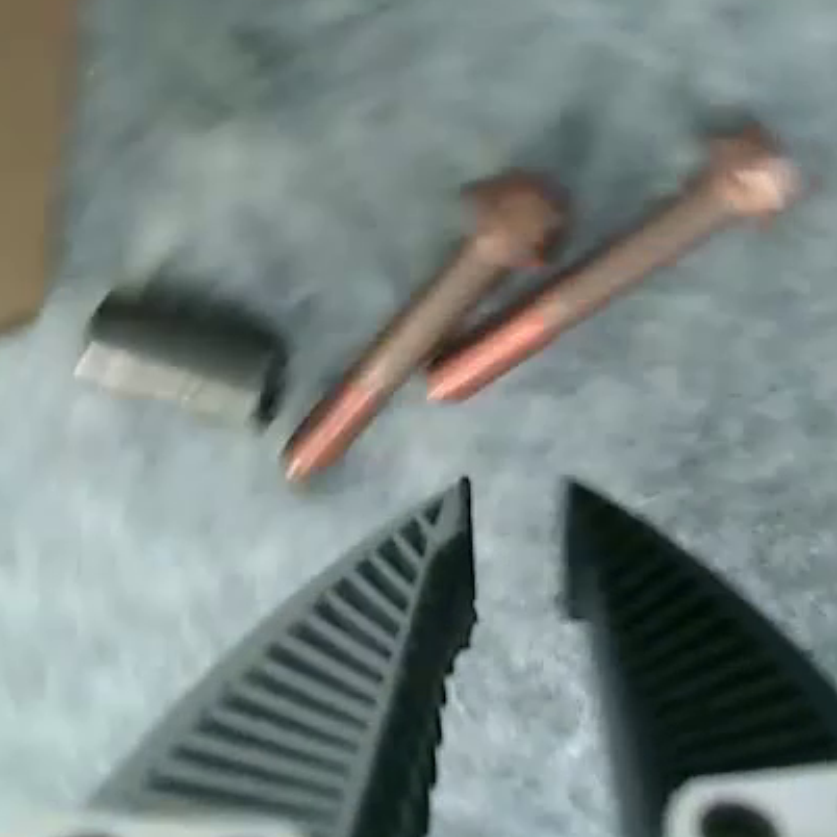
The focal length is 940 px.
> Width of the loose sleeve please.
0.8 inches
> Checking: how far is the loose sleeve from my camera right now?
6.5 inches
